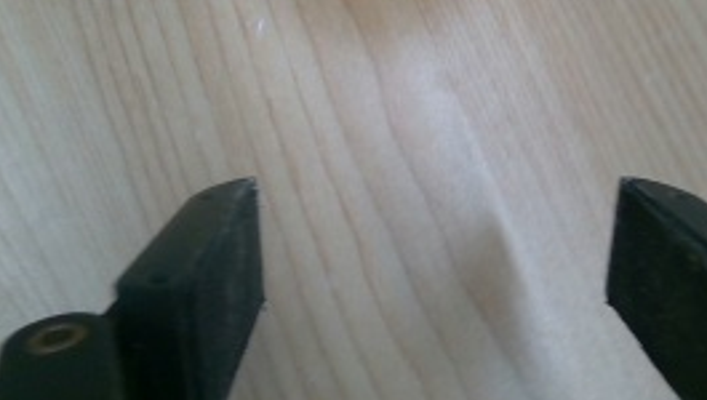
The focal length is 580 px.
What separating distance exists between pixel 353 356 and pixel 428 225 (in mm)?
37

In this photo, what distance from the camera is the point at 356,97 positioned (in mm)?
150

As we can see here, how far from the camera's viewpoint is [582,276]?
0.472ft

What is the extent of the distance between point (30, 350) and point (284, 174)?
0.284 ft

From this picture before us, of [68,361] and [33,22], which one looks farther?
[33,22]

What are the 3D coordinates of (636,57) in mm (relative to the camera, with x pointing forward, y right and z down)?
(149, 76, -38)

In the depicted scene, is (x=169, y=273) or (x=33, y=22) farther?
(x=33, y=22)

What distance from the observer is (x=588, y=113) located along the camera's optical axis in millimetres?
148

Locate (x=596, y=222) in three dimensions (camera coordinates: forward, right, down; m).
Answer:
(0.145, 0.062, 0.006)

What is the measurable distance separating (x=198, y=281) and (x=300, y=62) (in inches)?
3.57

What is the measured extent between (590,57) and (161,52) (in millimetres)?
112

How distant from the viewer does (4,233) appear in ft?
0.487

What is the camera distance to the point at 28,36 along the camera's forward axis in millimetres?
153

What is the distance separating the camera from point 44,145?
15.0 cm

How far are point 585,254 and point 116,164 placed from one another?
4.76 inches

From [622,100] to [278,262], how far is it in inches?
3.89

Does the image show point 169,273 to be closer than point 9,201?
Yes

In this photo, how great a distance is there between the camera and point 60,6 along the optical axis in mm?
154

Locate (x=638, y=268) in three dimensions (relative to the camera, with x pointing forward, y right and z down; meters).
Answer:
(0.089, 0.045, 0.011)

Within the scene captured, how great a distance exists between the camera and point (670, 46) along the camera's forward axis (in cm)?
14.9

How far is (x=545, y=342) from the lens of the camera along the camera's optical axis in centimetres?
14.3
